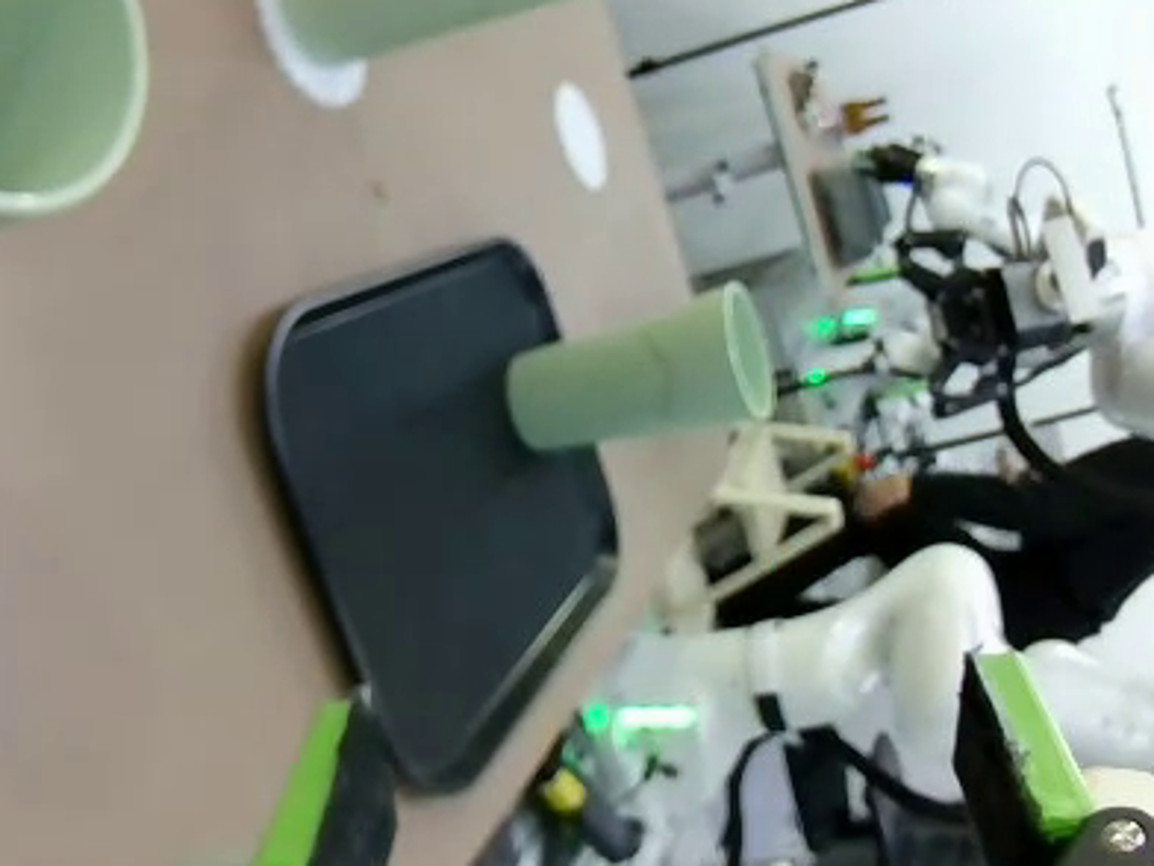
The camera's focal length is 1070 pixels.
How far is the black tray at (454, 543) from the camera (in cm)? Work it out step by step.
True size ≈ 26.1 cm
Edges: (380, 284), (515, 717)
Size in the image = sqrt((515 - 380)^2 + (717 - 284)^2) = 454 px
Depth = focal length * true size / size in the image = 1070 * 26.1 / 454 = 61.5 cm
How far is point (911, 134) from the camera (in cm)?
275.6
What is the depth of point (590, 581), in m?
0.74
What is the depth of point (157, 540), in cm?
39.6
